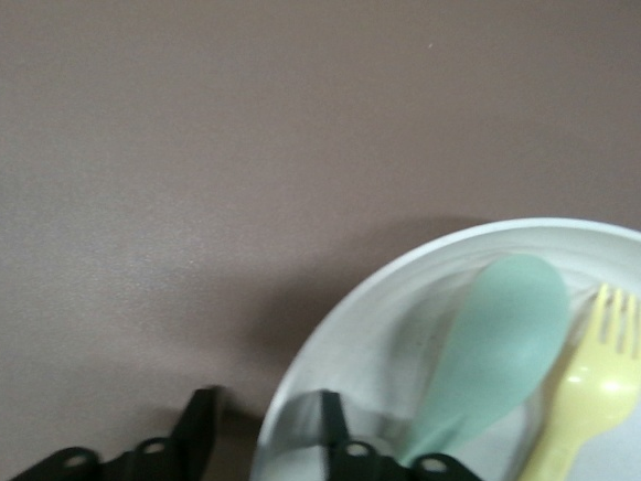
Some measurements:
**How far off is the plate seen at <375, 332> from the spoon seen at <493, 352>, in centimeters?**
approx. 4.1 centimeters

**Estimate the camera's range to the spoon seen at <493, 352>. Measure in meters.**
approx. 0.141 meters

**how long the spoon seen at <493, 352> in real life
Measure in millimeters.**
approx. 72 millimeters

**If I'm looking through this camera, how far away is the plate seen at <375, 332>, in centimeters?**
approx. 16.0 centimeters

